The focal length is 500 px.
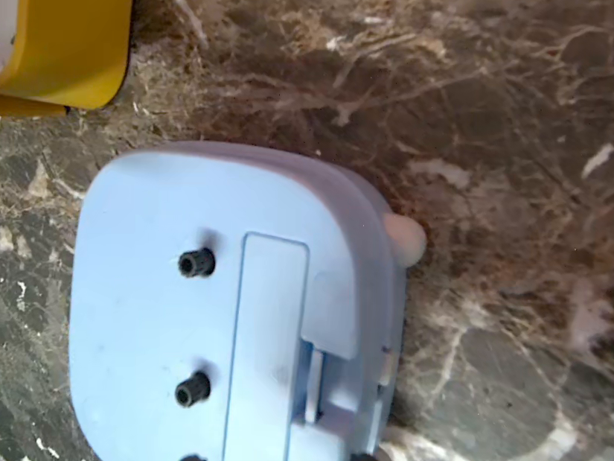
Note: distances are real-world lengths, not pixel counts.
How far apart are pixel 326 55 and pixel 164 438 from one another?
0.358 ft

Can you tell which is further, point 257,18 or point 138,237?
point 257,18

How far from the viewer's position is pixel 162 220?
128 mm

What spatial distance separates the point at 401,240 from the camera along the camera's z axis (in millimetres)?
128

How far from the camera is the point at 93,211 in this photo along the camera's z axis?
0.456 ft

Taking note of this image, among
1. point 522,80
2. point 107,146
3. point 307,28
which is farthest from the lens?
point 107,146

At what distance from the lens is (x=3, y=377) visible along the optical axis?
22.6cm

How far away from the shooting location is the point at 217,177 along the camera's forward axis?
12.0cm

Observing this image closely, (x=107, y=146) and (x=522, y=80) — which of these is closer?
(x=522, y=80)

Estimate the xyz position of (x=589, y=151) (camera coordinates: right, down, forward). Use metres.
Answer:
(0.066, -0.018, 0.122)

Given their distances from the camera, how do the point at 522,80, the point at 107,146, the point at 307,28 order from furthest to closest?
the point at 107,146 → the point at 307,28 → the point at 522,80

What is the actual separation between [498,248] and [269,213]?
6.0cm

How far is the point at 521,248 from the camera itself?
13.0 cm

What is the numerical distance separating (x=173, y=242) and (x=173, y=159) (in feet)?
0.065

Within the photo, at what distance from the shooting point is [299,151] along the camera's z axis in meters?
0.153

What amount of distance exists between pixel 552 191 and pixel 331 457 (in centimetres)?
7.8

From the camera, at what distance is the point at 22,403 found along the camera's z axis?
222 millimetres

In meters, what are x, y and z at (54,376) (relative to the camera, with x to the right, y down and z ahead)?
(-0.108, 0.057, 0.211)

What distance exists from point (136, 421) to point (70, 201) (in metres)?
0.098

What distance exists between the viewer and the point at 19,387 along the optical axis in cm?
22.2

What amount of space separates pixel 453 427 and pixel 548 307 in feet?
0.130

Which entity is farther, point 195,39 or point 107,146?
point 107,146

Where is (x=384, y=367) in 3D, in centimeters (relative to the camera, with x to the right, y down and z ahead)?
(1.8, 3.0, 12.6)
